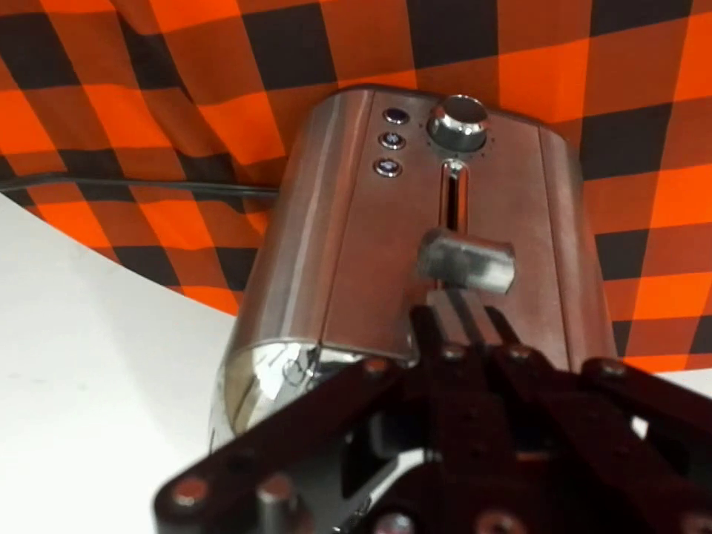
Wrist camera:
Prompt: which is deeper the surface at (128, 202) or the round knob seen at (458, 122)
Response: Of the two, the surface at (128, 202) and the round knob seen at (458, 122), the farther is the surface at (128, 202).

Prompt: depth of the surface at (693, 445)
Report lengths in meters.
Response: In this image, the depth of the surface at (693, 445) is roughly 0.107 m.

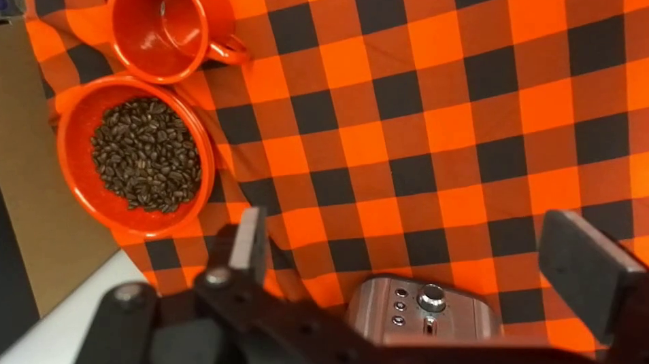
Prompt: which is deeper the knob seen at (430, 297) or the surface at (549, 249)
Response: Of the two, the knob seen at (430, 297) and the surface at (549, 249), the farther is the knob seen at (430, 297).

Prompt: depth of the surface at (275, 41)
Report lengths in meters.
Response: In this image, the depth of the surface at (275, 41) is roughly 0.458 m.

